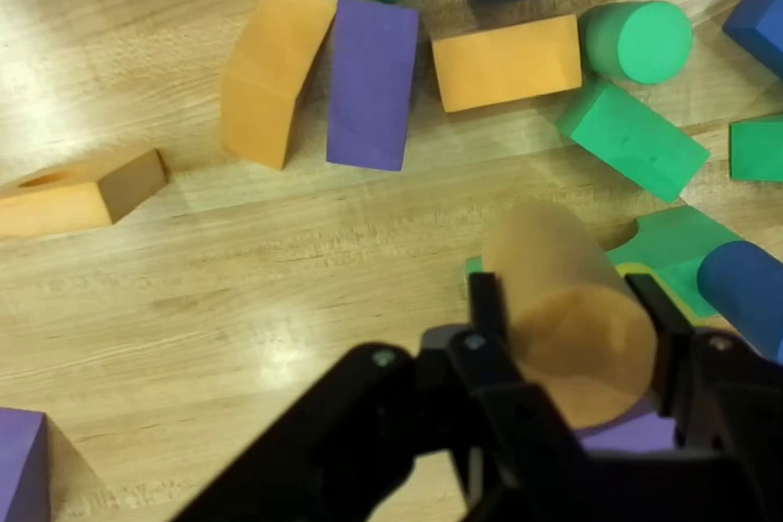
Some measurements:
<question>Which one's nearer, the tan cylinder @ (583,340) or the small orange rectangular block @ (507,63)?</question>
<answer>The tan cylinder</answer>
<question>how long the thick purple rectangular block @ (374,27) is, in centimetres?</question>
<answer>7.3 centimetres</answer>
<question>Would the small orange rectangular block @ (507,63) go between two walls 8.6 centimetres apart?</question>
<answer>Yes</answer>
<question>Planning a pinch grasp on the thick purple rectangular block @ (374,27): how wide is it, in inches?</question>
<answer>1.4 inches</answer>
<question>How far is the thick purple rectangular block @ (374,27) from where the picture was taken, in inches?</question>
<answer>10.3 inches</answer>
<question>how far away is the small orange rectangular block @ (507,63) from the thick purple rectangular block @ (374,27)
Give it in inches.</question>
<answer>3.0 inches</answer>
